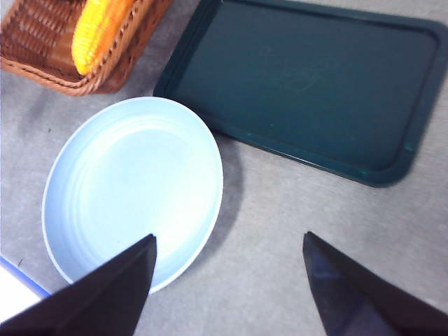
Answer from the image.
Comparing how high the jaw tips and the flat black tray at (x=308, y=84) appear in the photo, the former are lower.
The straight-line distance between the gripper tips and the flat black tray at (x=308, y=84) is 22.8 centimeters.
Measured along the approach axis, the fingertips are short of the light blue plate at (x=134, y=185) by 19.9 centimeters.
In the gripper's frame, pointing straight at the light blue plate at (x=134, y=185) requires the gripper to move down.
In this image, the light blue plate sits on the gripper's left.
